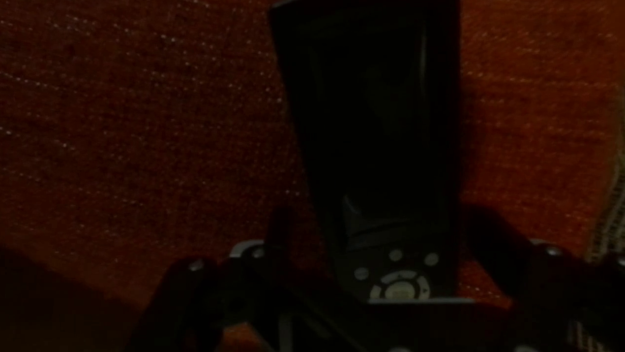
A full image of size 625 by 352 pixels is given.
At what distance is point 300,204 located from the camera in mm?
161

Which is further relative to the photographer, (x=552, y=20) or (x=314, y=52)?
(x=552, y=20)

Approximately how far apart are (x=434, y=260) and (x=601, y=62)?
0.375ft

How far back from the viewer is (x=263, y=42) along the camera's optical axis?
16.3 centimetres

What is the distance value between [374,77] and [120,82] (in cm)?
11.9

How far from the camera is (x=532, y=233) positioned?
0.513ft

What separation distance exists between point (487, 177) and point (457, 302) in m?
0.075

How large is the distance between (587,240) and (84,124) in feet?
0.760

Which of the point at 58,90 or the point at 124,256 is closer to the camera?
the point at 58,90

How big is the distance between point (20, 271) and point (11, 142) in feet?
0.426

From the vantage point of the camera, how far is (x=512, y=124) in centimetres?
15.3

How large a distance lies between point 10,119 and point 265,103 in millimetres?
122

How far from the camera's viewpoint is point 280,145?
15.9cm

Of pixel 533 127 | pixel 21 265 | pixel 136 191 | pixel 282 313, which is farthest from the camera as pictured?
pixel 21 265

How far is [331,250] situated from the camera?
0.453ft

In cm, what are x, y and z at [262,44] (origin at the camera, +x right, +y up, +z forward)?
(-2.3, 5.9, 16.3)

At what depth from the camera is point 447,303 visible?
0.315ft

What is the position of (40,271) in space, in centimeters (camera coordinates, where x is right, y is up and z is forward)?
(-18.6, -6.5, 24.6)

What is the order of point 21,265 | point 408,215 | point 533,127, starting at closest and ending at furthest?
point 408,215, point 533,127, point 21,265

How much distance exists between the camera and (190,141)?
164mm

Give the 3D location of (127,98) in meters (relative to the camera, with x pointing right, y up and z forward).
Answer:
(-0.084, 0.035, 0.165)

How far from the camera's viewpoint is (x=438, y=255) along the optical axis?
13.7 cm
